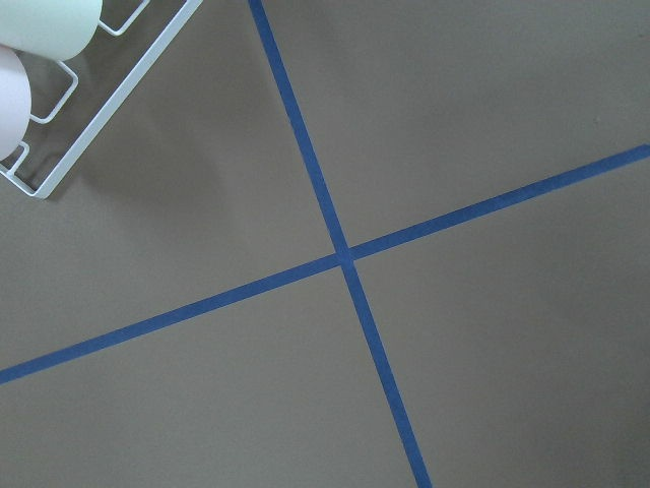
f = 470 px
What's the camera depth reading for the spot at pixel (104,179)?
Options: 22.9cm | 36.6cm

36.6cm

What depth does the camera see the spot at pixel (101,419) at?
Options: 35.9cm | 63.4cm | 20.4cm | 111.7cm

35.9cm

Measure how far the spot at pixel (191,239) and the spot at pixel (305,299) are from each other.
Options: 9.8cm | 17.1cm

9.8cm

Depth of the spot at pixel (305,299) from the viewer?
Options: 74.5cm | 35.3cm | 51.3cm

35.3cm

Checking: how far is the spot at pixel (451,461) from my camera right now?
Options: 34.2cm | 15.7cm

34.2cm

